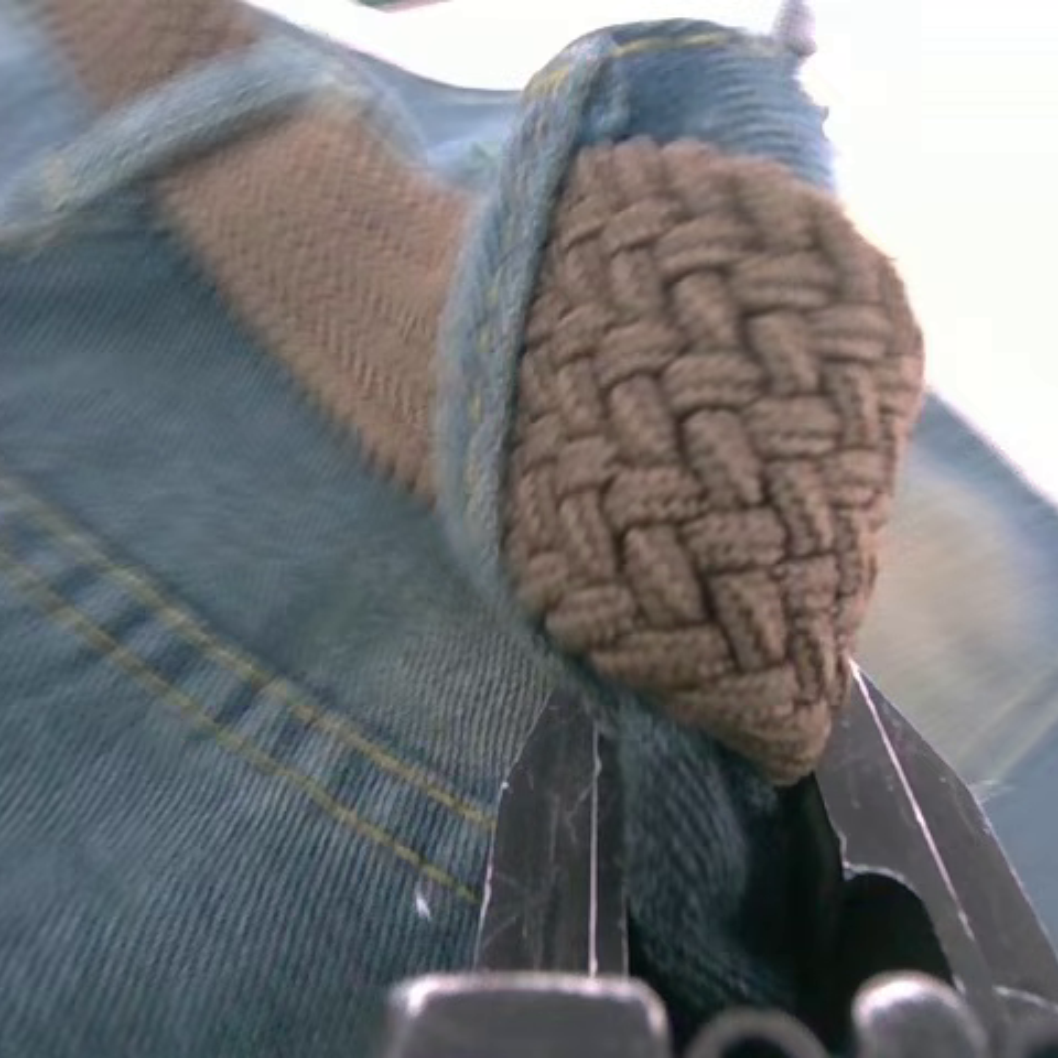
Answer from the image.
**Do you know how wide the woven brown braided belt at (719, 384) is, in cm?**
3.0 centimetres

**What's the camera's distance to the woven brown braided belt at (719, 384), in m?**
0.064 metres

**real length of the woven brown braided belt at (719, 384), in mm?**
42 millimetres

